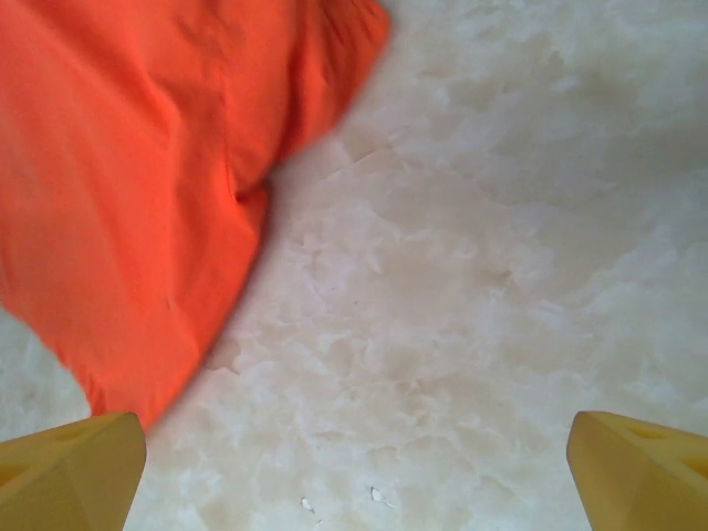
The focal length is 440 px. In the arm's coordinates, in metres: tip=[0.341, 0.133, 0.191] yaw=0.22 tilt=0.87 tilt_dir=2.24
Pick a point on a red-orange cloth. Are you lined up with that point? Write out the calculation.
Red-orange cloth: at (126, 268)
Going straight down, the gripper lands at: (498, 418)
Gap right in the image ~ -0.295 m
Gap up in the image ~ 0.121 m
Image right, in the arm's axes = (cos(yaw), sin(yaw)) = (cos(0.22), sin(0.22)) = (0.976, 0.218)
Image up, in the arm's axes = (-sin(yaw), cos(yaw)) = (-0.218, 0.976)
Move = gap right * image right + gap up * image up = -0.295 * (0.976, 0.218) + 0.121 * (-0.218, 0.976) = (-0.314, 0.054) m
New position = tip + move = (0.341, 0.133) + (-0.314, 0.054) = (0.027, 0.187) m
Distance to move = sqrt((-0.314)**2 + 0.054**2) = 0.319 m
Lined up (within 0.02 m)? 0.319 >= 0.02, so no
